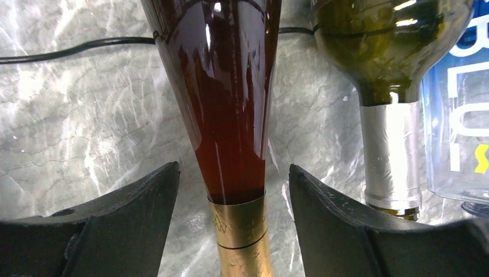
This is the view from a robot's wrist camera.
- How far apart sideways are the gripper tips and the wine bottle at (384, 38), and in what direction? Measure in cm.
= right: 7.2
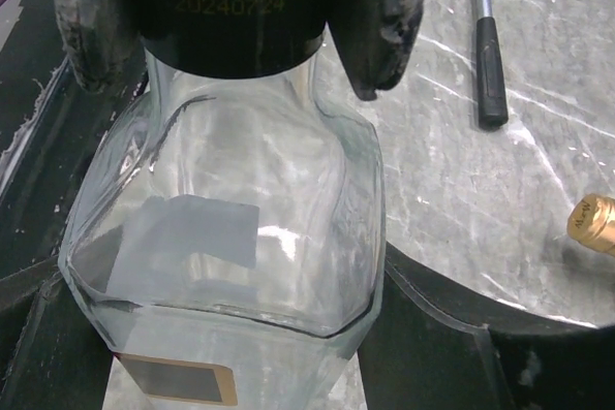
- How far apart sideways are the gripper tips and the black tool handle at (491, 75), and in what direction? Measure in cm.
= right: 16.6
